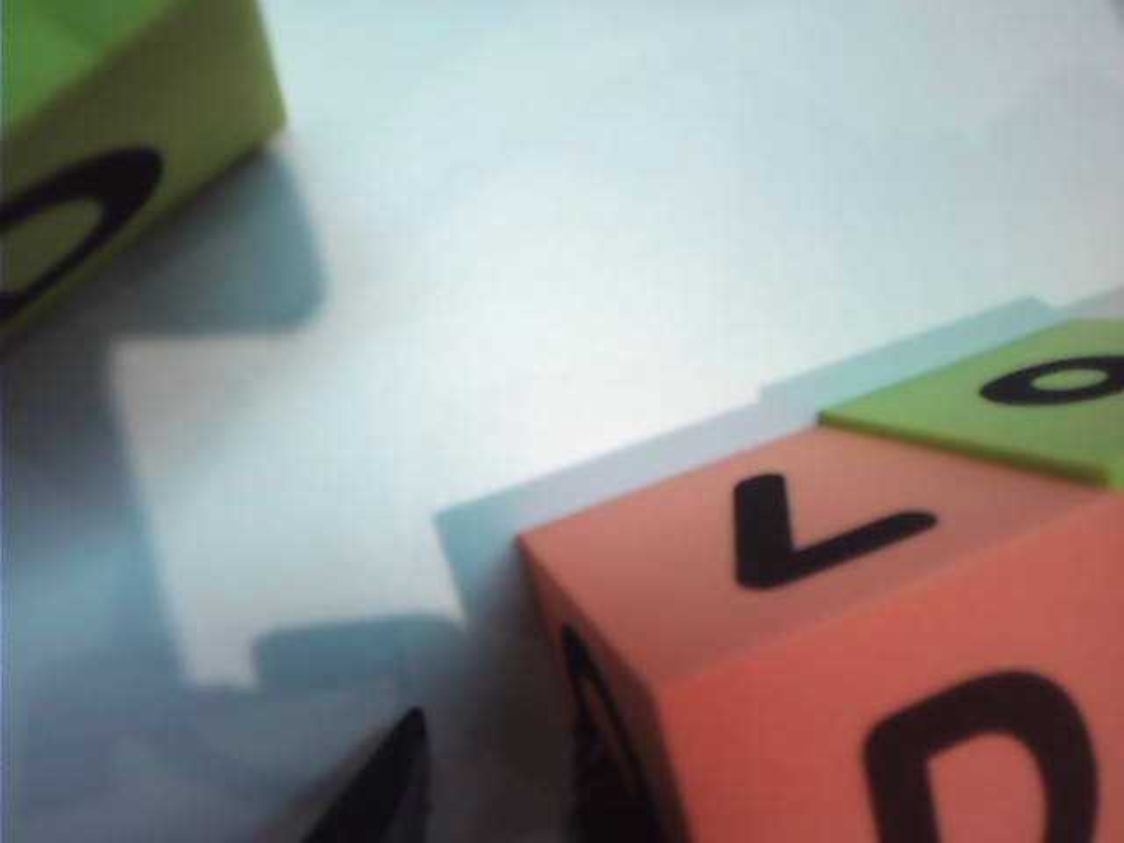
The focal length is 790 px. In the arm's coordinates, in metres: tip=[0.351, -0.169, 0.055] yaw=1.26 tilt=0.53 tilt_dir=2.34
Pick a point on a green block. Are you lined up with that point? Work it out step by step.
Green block: pixel (1037, 403)
Where the gripper would land: (475, 681)
Offset right in the image ~ 0.066 m
Offset up in the image ~ 0.042 m
Image right, in the arm's axes = (cos(yaw), sin(yaw)) = (cos(1.26), sin(1.26)) = (0.306, 0.952)
Image up, in the arm's axes = (-sin(yaw), cos(yaw)) = (-0.952, 0.306)
Move = offset right * image right + offset up * image up = 0.066 * (0.306, 0.952) + 0.042 * (-0.952, 0.306) = (-0.020, 0.076) m
Target = tip + move = (0.351, -0.169) + (-0.020, 0.076) = (0.331, -0.093) m
Length of the move = sqrt((-0.020)**2 + 0.076**2) = 0.079 m
Lined up (within 0.02 m)? 0.079 >= 0.02, so no
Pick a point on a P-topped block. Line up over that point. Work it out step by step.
P-topped block: pixel (845, 636)
Where the gripper would land: (475, 681)
Offset right in the image ~ 0.026 m
Offset up in the image ~ 0.021 m
Image right, in the arm's axes = (cos(yaw), sin(yaw)) = (cos(1.26), sin(1.26)) = (0.306, 0.952)
Image up, in the arm's axes = (-sin(yaw), cos(yaw)) = (-0.952, 0.306)
Move = offset right * image right + offset up * image up = 0.026 * (0.306, 0.952) + 0.021 * (-0.952, 0.306) = (-0.012, 0.031) m
Target = tip + move = (0.351, -0.169) + (-0.012, 0.031) = (0.339, -0.138) m
Length of the move = sqrt((-0.012)**2 + 0.031**2) = 0.033 m
Lined up before the move (within 0.02 m)? 0.033 >= 0.02, so no
